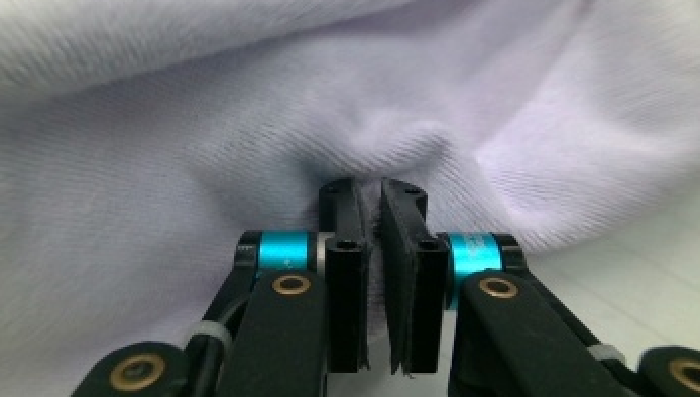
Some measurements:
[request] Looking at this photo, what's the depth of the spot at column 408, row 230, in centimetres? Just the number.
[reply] 8.7
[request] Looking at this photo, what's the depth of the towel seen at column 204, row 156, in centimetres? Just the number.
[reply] 11.2
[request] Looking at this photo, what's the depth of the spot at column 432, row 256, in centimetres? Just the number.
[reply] 8.0
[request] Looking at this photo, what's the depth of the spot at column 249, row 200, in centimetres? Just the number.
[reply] 11.8
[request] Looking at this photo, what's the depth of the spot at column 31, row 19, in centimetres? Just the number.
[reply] 8.2
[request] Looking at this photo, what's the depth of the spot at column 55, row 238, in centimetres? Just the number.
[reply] 9.6
